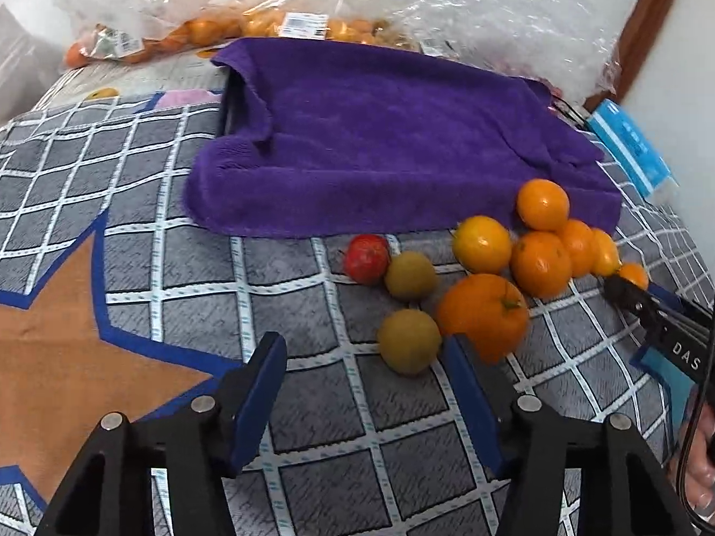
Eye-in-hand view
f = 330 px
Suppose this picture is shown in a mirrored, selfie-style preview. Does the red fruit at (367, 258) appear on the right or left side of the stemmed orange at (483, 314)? right
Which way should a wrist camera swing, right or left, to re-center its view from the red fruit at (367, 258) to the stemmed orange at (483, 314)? right
